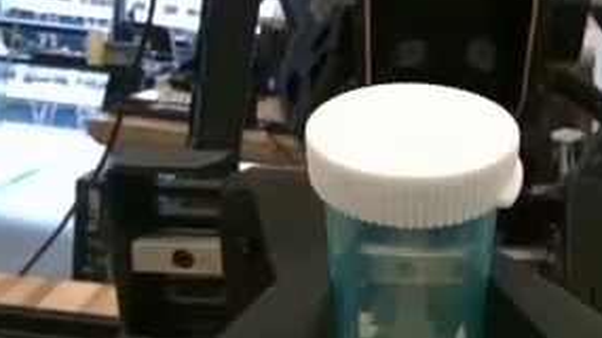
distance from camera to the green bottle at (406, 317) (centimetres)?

8.5 cm

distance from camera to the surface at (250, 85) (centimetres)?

55.1 cm

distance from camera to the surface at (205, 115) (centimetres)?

55.0 cm

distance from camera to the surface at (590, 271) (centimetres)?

14.7 cm

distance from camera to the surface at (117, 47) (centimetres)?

381.2 cm

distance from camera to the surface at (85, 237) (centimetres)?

247.7 cm

